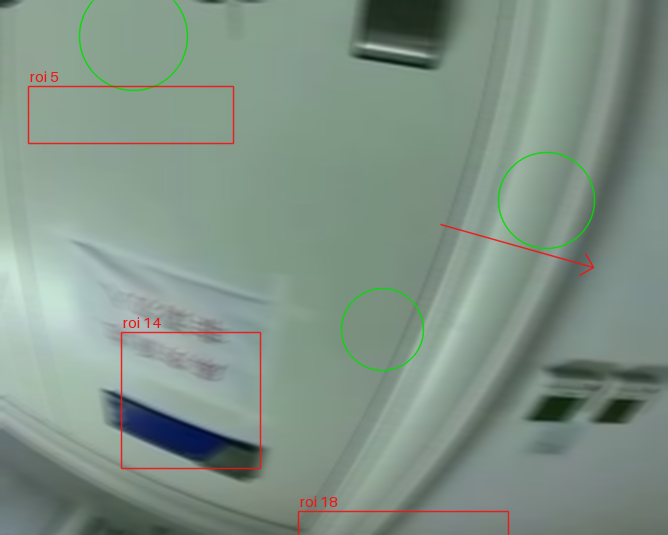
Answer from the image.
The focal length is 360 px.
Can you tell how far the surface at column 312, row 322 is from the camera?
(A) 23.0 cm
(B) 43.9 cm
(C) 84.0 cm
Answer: (B) 43.9 cm
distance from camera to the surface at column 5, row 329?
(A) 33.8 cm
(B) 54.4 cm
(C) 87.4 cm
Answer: (B) 54.4 cm
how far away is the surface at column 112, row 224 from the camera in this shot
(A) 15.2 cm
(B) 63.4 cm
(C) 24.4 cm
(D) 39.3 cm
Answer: (D) 39.3 cm
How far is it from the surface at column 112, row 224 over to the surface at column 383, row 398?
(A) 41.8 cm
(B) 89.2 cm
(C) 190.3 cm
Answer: (A) 41.8 cm
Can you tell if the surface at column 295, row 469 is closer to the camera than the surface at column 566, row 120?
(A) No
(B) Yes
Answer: (A) No
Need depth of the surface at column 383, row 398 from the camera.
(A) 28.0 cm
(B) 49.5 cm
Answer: (B) 49.5 cm
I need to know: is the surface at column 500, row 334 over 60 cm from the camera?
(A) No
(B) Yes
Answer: (A) No
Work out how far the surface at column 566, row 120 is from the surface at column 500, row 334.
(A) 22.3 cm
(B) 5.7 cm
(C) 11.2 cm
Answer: (A) 22.3 cm
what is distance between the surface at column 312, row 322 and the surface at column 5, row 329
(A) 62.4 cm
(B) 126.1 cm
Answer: (A) 62.4 cm
